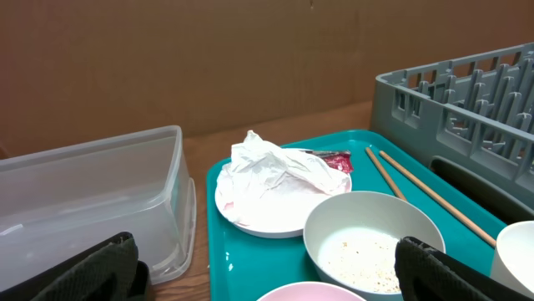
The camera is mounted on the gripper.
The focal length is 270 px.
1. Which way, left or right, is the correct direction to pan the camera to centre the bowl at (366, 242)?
right
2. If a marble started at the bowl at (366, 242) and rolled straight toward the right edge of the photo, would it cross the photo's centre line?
no
